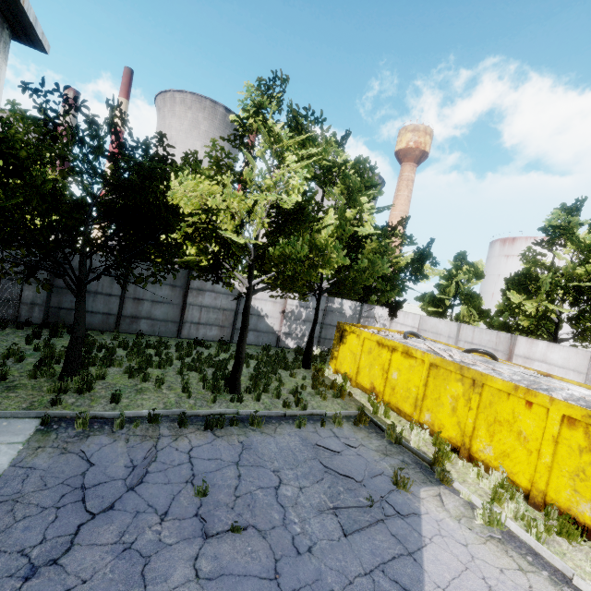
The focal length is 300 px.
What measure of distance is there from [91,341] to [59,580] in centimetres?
1020

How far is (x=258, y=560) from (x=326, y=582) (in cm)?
102

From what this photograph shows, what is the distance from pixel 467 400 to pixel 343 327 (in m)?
6.88

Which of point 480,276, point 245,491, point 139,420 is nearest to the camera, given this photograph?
point 245,491

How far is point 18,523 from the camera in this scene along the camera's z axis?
4.18 meters

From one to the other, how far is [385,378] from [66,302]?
1468 centimetres

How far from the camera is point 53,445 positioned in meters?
5.88

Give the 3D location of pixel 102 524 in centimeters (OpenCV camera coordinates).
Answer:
(-288, 342, 440)

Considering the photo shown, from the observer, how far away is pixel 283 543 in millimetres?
4688

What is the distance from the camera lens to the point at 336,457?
24.3 ft

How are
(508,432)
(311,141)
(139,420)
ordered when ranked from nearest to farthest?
(139,420) < (508,432) < (311,141)

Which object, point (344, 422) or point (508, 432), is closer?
point (508, 432)

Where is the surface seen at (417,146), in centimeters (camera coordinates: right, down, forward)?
(2597, -3165, 6272)

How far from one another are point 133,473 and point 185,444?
1.30 m

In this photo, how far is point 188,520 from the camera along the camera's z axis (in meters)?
4.77

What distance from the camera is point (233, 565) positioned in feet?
13.7

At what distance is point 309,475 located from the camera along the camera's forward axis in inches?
256

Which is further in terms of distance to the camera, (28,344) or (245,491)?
(28,344)

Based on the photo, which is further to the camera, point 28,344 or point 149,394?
point 28,344

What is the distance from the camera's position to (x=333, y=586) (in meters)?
4.16

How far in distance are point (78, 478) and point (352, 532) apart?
4879 mm

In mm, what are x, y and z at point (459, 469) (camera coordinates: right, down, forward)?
(4459, 4736, 8039)

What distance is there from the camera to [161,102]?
73125mm
